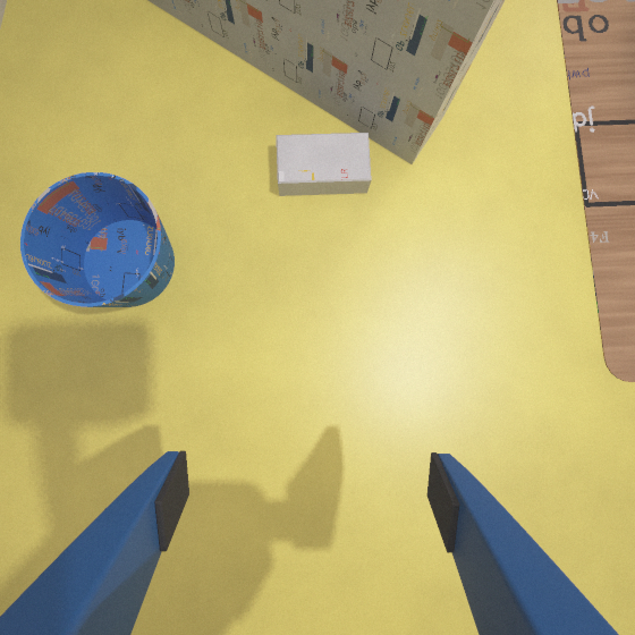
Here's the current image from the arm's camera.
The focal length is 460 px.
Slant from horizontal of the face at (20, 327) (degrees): 0 degrees
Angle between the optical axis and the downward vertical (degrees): 8 degrees
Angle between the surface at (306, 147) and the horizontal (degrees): 0 degrees
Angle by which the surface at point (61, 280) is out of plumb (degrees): 8 degrees
